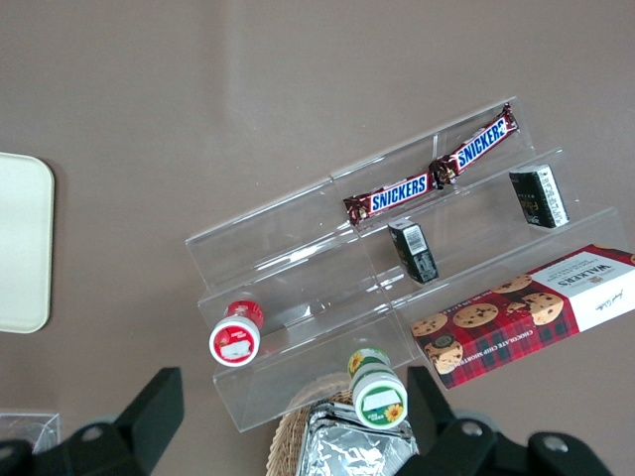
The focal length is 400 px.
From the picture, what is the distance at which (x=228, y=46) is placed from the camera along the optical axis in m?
0.54

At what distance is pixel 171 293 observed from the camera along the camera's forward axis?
1.913 feet

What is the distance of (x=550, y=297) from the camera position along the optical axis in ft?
1.23

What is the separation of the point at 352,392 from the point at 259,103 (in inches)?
15.81

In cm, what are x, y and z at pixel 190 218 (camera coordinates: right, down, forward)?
(-19.2, -2.4, 57.0)

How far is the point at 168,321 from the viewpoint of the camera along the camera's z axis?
0.59 metres

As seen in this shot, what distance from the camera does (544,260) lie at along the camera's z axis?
53.8cm

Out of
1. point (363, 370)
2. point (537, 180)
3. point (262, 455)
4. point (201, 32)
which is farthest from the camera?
point (262, 455)

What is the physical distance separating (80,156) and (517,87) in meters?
0.63

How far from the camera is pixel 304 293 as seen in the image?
59.7 cm

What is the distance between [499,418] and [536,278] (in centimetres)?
33.8

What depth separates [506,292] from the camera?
1.394 feet

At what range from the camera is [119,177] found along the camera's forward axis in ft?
1.83

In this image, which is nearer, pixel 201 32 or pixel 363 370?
pixel 363 370

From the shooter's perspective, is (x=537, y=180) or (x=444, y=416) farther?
(x=537, y=180)

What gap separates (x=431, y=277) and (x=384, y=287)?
157mm

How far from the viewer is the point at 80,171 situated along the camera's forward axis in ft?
1.82

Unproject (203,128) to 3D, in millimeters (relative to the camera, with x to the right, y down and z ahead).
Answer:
(-169, -151, 556)

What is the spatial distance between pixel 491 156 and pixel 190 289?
0.48 m

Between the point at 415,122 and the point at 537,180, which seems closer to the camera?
the point at 537,180

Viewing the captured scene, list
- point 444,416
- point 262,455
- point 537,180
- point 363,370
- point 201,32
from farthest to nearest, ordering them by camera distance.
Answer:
1. point 262,455
2. point 201,32
3. point 537,180
4. point 363,370
5. point 444,416

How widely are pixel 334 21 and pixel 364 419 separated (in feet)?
1.64

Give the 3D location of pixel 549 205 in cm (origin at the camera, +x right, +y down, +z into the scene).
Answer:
(25.7, -3.3, 45.1)
